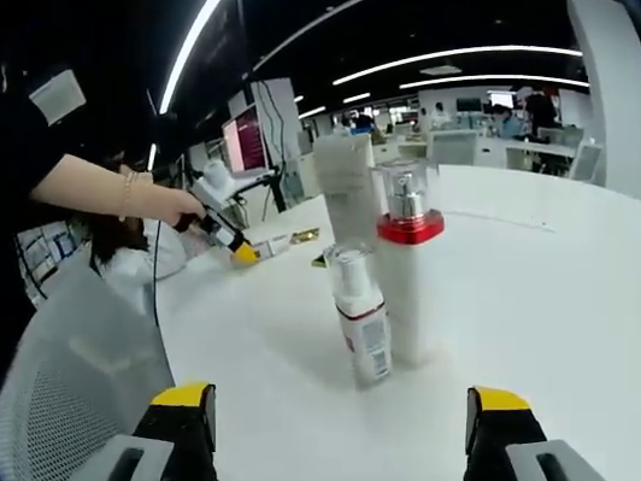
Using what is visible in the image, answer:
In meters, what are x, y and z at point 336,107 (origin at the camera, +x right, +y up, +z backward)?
(0.320, 2.942, -5.062)

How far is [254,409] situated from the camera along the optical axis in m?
0.185

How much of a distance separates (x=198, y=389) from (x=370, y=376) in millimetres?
135

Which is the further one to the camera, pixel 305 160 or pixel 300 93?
pixel 300 93

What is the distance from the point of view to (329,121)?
203.90 inches

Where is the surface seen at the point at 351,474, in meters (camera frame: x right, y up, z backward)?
(0.019, -0.155, -0.115)

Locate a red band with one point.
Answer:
[360,316]

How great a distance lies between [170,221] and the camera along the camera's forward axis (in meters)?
0.389

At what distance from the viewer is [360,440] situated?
0.458ft

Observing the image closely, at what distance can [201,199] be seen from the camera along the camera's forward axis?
407mm

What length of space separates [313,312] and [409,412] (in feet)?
0.566

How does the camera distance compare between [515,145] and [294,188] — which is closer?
[515,145]

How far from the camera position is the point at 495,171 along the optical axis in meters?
0.799

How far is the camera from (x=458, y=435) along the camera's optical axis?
118 millimetres

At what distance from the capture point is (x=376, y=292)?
15.3 centimetres

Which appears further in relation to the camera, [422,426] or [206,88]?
[206,88]

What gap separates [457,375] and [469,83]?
5.980 m

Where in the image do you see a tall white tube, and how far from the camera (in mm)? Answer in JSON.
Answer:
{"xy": [348, 186], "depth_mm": 182}

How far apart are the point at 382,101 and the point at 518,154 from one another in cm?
374.8
